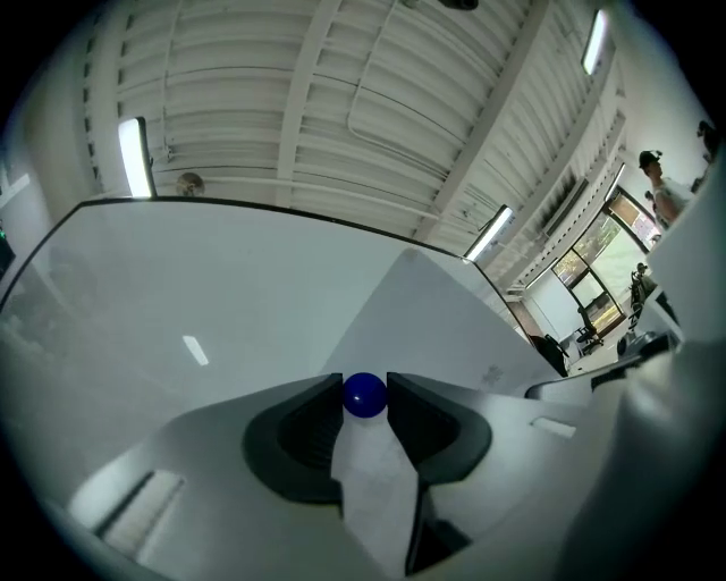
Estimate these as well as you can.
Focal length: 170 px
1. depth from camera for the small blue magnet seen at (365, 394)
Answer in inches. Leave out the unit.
3.5
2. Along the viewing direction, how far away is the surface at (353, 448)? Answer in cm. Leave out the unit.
11.2
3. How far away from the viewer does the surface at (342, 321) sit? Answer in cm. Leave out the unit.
19.0
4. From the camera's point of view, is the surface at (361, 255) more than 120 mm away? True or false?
true
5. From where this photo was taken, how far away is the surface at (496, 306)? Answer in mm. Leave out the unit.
401
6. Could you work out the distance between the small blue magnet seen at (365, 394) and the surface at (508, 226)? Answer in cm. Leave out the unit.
324.5
